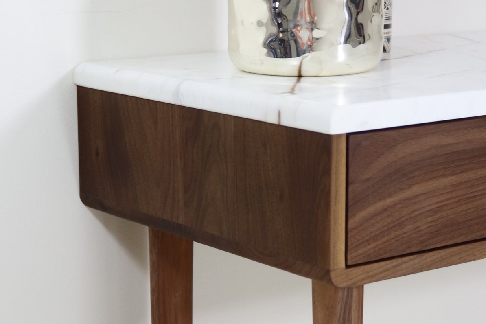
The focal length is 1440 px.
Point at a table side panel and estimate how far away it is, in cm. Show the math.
Location: (215, 179)
Edge pixels: (80, 134), (342, 219)
Apparent size = √((342 − 80)² + (219 − 134)²) = 275 px
Physical size ≈ 28.5 cm
Depth = focal length × physical size ÷ apparent size = 1440 × 28.5 ÷ 275 = 149.2 cm
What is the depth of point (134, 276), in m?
1.86
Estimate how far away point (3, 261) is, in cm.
172.7
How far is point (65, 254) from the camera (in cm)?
177.7
